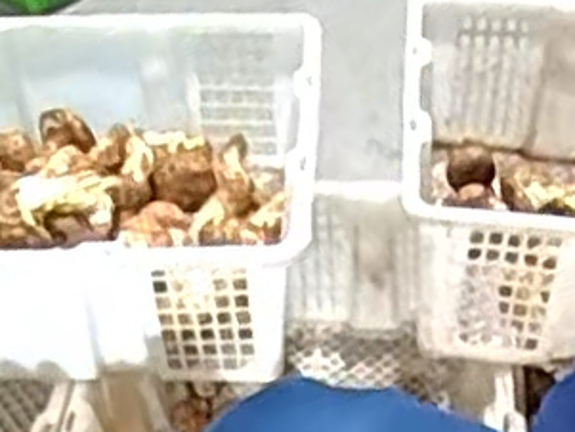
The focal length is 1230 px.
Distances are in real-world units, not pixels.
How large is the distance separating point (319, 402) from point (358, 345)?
0.746 m

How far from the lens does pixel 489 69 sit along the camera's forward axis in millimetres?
1199

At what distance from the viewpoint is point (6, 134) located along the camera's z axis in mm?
1247

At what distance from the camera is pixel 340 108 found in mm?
1626

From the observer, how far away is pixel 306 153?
1041mm

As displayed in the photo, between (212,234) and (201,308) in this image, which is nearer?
(201,308)

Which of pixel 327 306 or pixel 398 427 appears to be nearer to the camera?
pixel 398 427

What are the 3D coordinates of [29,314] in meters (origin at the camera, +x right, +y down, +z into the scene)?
(-0.208, 0.079, 0.987)

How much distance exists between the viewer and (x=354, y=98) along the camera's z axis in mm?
1648

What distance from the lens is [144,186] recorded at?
3.775 ft

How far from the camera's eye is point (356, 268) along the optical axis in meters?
1.288

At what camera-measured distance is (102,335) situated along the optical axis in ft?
3.313

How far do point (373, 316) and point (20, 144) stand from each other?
1.337 ft

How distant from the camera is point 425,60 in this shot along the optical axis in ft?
3.547

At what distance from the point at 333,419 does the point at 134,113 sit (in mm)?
798

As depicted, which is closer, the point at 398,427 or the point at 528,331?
the point at 398,427

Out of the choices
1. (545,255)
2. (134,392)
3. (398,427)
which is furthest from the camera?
(134,392)

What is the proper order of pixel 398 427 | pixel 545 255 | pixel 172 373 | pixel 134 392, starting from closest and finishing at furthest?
pixel 398 427 → pixel 545 255 → pixel 172 373 → pixel 134 392

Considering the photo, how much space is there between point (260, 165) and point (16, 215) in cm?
29.5

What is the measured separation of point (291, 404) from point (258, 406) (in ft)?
0.048

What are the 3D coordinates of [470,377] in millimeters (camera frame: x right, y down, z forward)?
(172, 152, 1167)

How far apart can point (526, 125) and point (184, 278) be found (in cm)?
44.5

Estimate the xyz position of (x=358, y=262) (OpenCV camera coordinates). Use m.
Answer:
(0.074, 0.049, 1.286)
